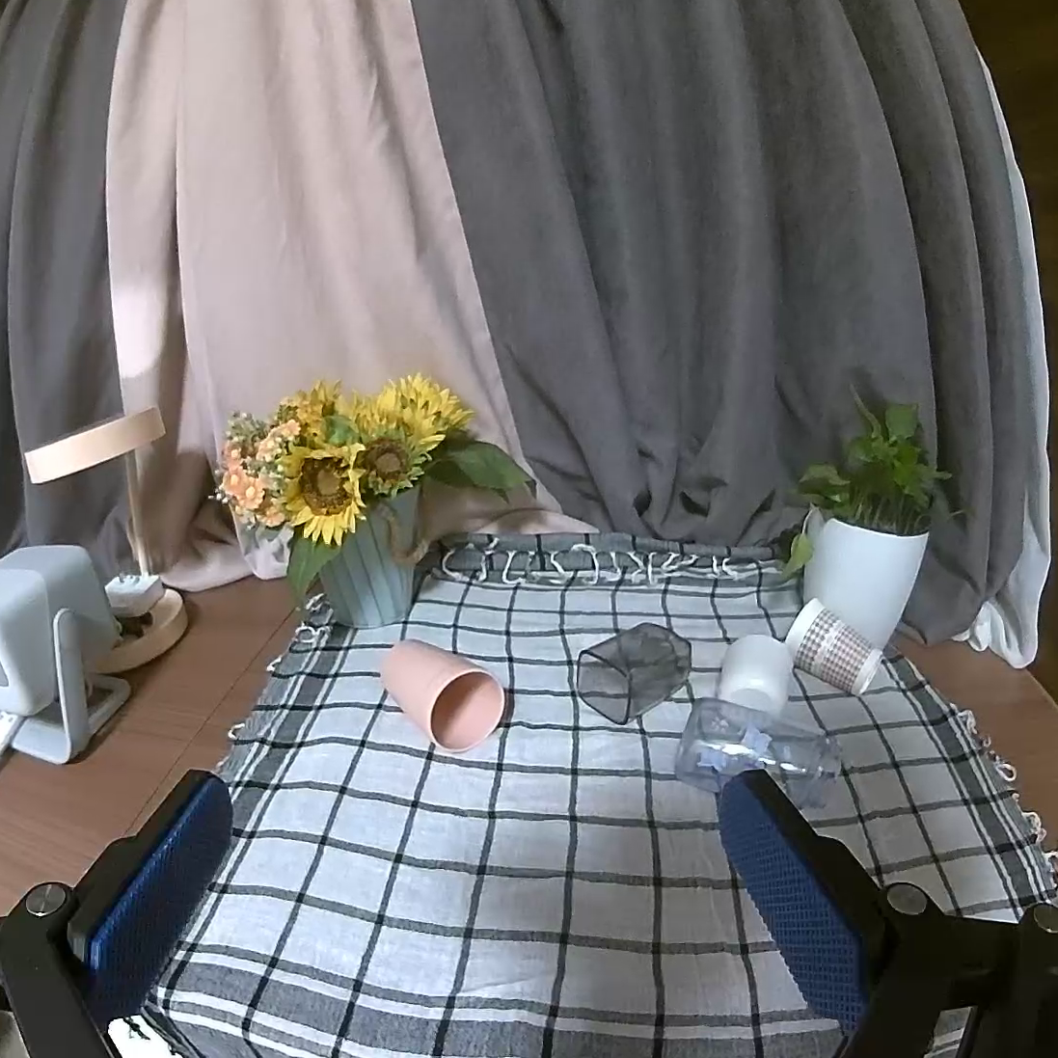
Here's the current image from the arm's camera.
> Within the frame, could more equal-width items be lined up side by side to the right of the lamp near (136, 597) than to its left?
yes
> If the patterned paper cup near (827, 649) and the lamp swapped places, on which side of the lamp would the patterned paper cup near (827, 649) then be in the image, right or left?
left
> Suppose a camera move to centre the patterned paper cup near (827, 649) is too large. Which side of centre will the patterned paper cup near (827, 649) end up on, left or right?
left
